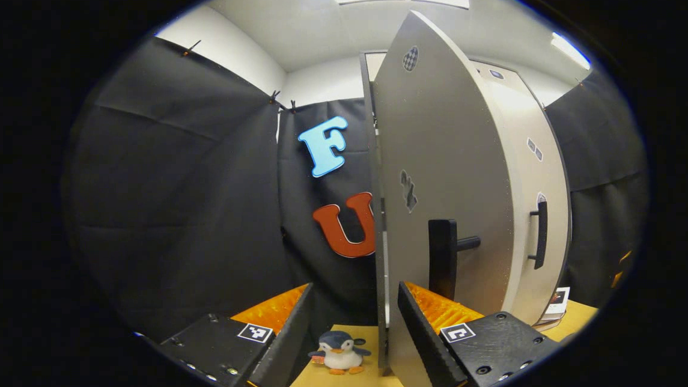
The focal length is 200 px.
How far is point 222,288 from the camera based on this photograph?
539 mm

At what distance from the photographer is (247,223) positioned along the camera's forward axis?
756mm

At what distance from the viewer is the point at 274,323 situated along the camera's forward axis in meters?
0.076

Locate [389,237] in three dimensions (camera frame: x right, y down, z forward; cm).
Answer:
(8.1, 9.0, 33.9)

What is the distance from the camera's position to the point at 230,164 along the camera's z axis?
70.3cm

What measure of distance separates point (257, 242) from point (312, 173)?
0.497 metres

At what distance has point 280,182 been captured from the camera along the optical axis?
1.046 m

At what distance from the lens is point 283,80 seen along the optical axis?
5.338ft

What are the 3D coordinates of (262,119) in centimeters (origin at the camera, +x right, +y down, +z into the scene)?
(-44.1, -44.6, 90.0)

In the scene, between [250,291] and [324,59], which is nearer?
[250,291]

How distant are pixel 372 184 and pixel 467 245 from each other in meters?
0.260

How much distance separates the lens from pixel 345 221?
39.37 inches

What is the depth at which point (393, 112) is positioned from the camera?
295 mm

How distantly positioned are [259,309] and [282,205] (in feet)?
3.242

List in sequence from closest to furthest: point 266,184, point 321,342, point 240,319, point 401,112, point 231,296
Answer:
point 240,319 → point 401,112 → point 321,342 → point 231,296 → point 266,184

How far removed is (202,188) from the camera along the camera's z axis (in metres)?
0.567

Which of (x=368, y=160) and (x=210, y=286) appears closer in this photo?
(x=210, y=286)

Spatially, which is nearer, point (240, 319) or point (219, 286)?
point (240, 319)

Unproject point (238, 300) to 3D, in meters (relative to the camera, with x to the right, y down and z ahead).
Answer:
(-0.445, 0.477, 0.586)

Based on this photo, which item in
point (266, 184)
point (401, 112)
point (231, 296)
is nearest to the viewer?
point (401, 112)

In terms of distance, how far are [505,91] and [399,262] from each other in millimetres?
548

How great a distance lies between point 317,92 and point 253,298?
1742mm

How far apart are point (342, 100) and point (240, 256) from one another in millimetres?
1107
